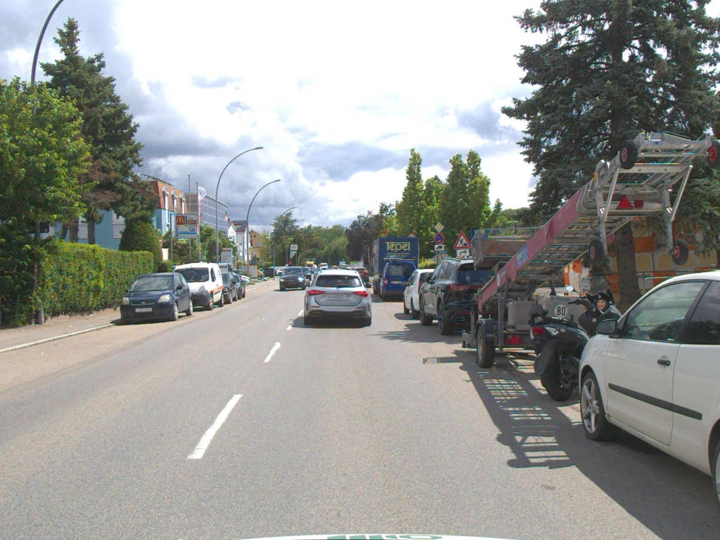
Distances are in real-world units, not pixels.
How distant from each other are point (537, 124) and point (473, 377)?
1053 centimetres

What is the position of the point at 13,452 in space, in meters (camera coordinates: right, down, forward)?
(-2.96, 1.48, 6.16)

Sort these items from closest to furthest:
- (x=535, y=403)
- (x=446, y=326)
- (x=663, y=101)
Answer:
(x=535, y=403)
(x=446, y=326)
(x=663, y=101)

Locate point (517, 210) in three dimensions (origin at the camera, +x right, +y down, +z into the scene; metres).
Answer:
(4.51, -1.62, 20.86)

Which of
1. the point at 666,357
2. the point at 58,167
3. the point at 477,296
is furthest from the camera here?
the point at 58,167

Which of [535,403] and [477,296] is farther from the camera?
[477,296]

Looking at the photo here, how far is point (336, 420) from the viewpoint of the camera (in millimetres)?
7361

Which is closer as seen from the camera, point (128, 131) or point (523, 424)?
point (523, 424)

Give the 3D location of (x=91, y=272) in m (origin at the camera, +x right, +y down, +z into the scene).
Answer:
(-9.18, 0.09, 24.65)

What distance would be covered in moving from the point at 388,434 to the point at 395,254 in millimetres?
27573

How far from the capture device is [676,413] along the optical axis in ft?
16.6

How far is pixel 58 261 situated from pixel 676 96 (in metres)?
17.8

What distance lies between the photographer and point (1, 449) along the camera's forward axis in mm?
6265

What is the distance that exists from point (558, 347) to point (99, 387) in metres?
5.83

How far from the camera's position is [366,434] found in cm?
686

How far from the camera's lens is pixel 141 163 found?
1528 inches

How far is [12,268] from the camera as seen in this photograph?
63.5 feet

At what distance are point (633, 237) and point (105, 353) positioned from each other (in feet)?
45.6

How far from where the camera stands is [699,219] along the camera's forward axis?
17.4m

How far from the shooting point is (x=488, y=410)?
8.00m

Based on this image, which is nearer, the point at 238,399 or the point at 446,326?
the point at 238,399

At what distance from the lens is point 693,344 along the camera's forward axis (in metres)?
4.93

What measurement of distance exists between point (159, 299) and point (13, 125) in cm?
619
